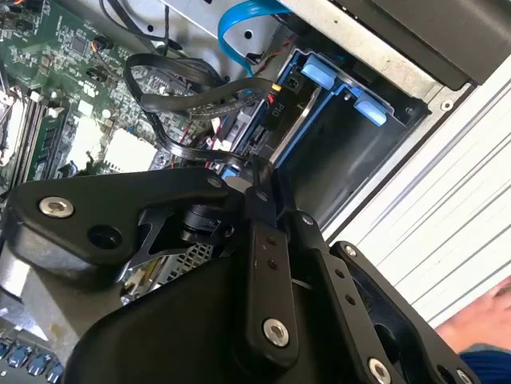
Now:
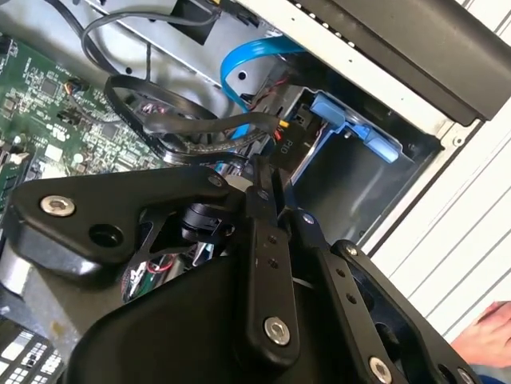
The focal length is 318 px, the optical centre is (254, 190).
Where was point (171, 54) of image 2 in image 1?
[181, 13]
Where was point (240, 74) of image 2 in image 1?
[246, 33]
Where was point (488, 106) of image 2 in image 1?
[479, 70]
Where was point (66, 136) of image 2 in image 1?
[95, 92]
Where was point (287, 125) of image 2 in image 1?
[279, 88]
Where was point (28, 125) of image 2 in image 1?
[62, 81]
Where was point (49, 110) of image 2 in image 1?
[80, 68]
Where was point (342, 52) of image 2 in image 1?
[328, 12]
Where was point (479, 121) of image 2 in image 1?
[469, 85]
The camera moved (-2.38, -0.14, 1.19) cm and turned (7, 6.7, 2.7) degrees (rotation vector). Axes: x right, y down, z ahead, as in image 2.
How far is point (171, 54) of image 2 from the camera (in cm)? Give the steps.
In image 1: (181, 13)
Lens distortion: small
Without the rotation = (181, 13) rotated by (-7, -6.7, -2.7) degrees = (139, 60)
Disparity in x = 139 − 171 = -32 px
Pixels from centre = 139 − 254 = -115 px
Depth = (focal length × move right − pixels from centre × move ahead) / disparity = (318 × (-2.38) − (-115) × 1.19) / (-32) = (-756.84 − (-136.85)) / (-32) = -619.99 / (-32) = 19.4 cm
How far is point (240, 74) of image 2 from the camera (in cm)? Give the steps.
In image 1: (246, 33)
Lens distortion: small
Without the rotation = (246, 33) rotated by (-7, -6.7, -2.7) degrees = (204, 79)
Disparity in x = 204 − 240 = -36 px
Pixels from centre = 204 − 254 = -50 px
Depth = (focal length × move right − pixels from centre × move ahead) / disparity = (318 × (-2.38) − (-50) × 1.19) / (-36) = (-756.84 − (-59.5)) / (-36) = -697.34 / (-36) = 19.4 cm
